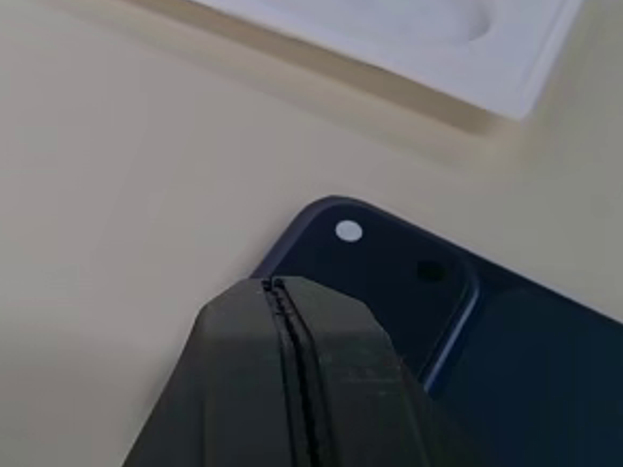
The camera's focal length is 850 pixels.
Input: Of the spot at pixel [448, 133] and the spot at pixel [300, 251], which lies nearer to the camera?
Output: Pretty sure it's the spot at pixel [300, 251].
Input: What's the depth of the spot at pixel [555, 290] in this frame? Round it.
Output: 21 centimetres, roughly.
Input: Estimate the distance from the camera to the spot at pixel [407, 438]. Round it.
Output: I'd estimate 7 centimetres.
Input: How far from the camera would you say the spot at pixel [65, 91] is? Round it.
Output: Roughly 22 centimetres.
